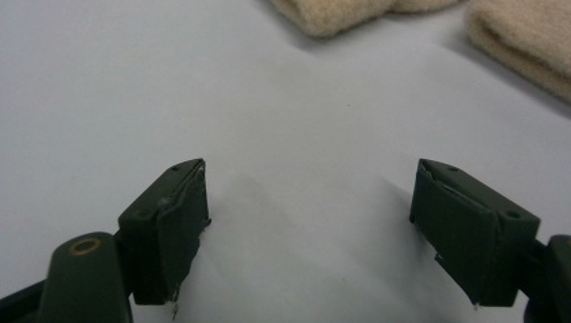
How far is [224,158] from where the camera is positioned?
0.382 ft

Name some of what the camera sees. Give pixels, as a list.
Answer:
- beige gloves (331, 12)

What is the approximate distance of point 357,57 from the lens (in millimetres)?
143

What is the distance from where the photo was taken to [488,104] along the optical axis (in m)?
0.13

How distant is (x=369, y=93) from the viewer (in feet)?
0.43

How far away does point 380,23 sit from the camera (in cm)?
15.6

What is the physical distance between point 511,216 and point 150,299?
0.08 meters

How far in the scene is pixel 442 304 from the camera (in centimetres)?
9.0

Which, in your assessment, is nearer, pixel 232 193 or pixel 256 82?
pixel 232 193

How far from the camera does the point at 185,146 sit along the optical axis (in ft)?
0.39

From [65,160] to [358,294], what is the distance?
121 mm

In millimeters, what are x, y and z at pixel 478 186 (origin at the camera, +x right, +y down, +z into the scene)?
(49, 6, 74)

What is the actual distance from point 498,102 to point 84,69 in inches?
7.69

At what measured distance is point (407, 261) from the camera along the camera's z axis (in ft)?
0.32

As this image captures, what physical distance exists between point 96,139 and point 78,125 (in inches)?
0.47

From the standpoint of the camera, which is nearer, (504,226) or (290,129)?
(504,226)

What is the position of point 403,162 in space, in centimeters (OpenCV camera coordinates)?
(4.7, 0.0, 11.5)

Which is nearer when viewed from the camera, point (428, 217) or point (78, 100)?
point (428, 217)
